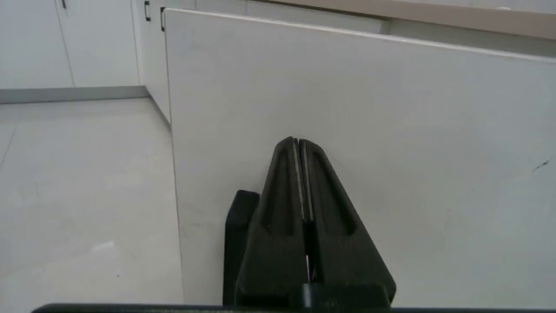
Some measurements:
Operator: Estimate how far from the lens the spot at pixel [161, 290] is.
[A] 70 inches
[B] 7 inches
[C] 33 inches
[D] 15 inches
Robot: C
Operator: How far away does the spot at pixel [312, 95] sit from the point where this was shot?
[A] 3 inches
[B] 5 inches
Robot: B
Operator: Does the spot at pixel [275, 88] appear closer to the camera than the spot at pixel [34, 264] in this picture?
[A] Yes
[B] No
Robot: A
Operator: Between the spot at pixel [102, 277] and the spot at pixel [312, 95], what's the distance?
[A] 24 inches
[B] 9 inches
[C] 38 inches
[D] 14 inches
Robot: C
